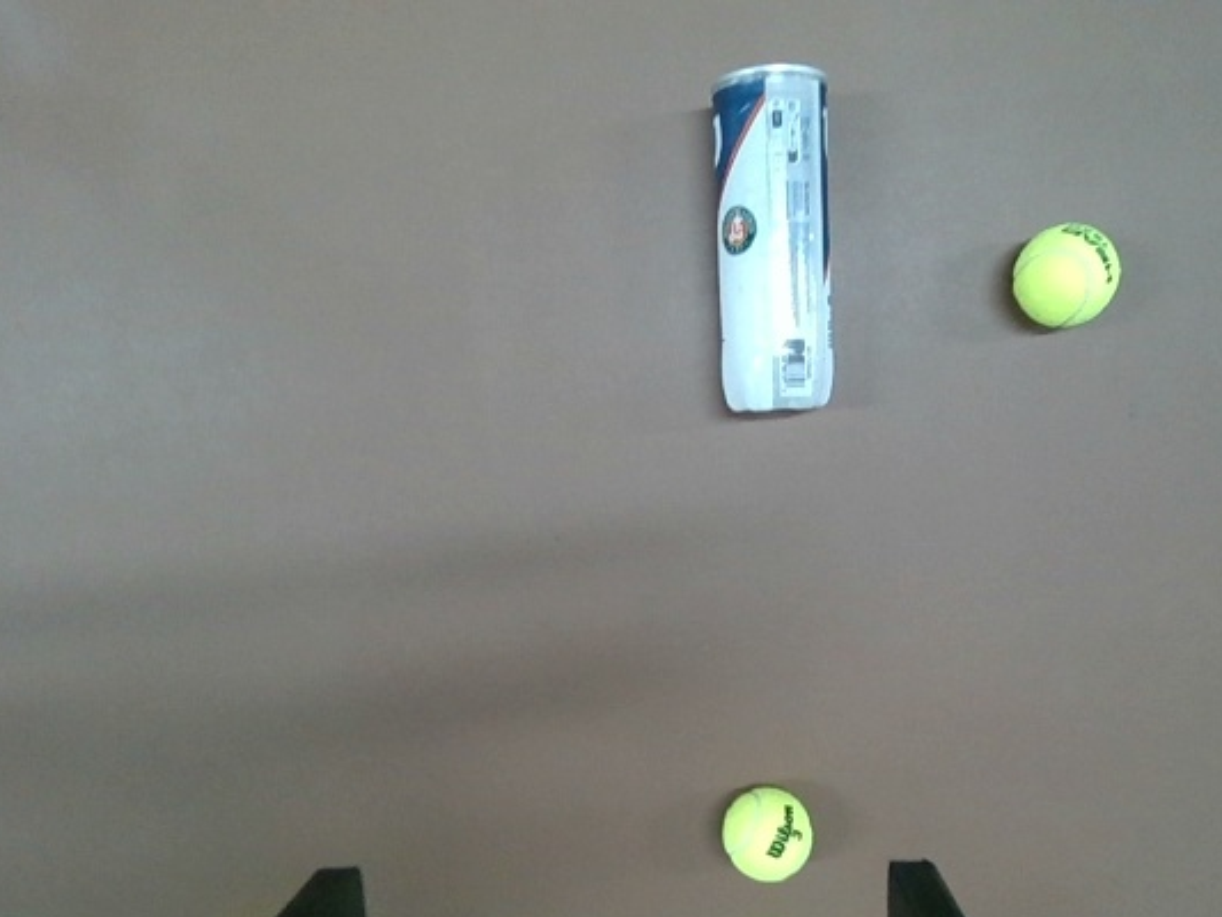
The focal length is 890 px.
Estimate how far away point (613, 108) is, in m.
0.610
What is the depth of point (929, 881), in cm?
13.7
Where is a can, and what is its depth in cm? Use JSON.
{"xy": [769, 108], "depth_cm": 54.5}
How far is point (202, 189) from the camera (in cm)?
62.3
